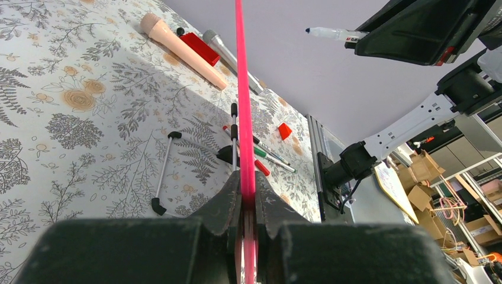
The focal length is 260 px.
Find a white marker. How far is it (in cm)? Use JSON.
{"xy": [337, 34], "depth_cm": 22.5}
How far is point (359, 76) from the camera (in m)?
0.859
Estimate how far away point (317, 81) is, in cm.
88.2
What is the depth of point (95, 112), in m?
0.370
